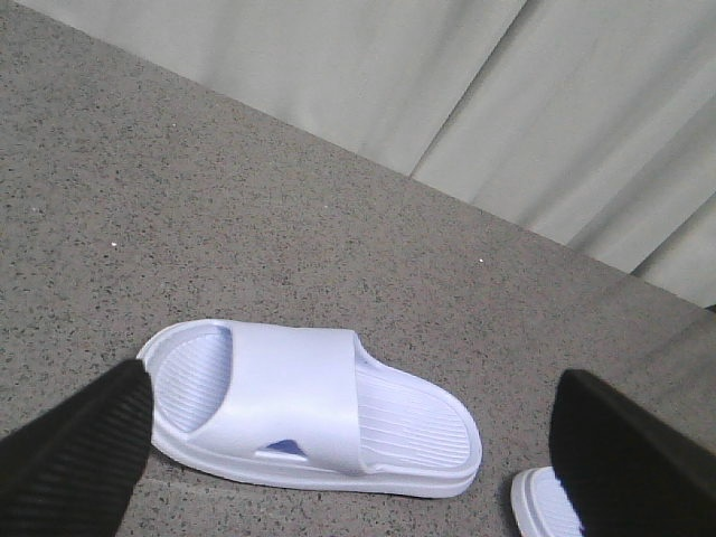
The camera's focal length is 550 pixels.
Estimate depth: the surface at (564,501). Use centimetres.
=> Close to 39.5cm.
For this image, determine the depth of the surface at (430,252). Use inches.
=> Approximately 22.9in.
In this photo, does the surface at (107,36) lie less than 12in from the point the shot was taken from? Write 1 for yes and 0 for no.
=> 0
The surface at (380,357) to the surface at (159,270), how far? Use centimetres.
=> About 18.0cm.
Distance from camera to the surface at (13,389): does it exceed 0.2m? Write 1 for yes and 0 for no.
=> 1
